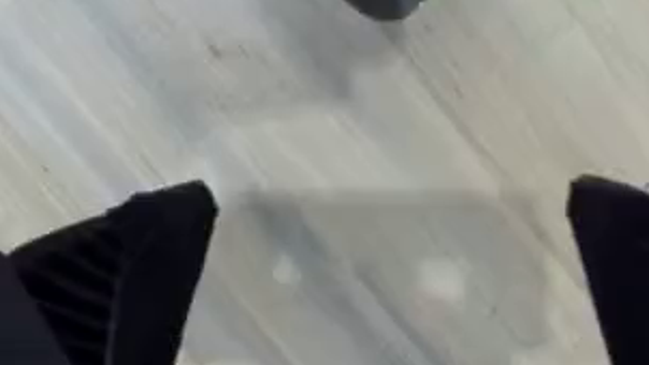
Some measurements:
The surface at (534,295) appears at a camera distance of 0.426 m.
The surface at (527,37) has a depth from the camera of 0.418 m.
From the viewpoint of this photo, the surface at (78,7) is 0.401 m away.
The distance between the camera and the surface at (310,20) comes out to 0.409 m.
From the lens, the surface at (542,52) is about 0.419 m away.
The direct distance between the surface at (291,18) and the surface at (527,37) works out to 0.128 m.
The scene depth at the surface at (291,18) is 0.409 m.
